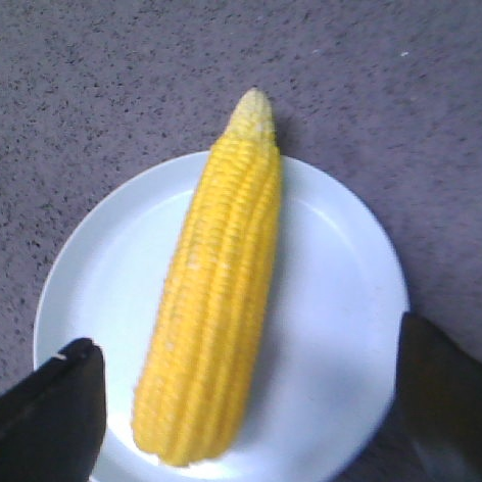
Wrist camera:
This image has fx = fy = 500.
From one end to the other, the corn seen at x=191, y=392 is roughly 7 in.
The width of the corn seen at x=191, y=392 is 2 in.
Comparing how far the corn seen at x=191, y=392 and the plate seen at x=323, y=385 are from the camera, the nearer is the corn.
